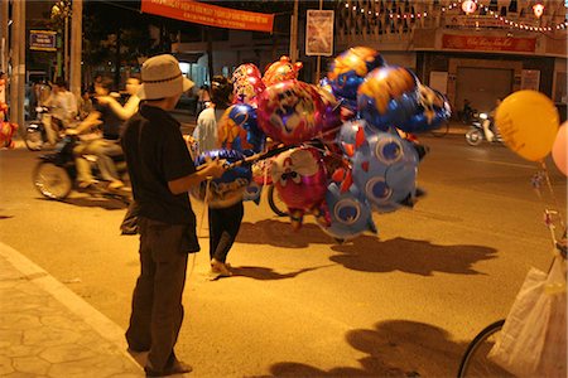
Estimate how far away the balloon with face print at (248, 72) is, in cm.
727.0
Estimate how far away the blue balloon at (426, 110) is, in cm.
450.4
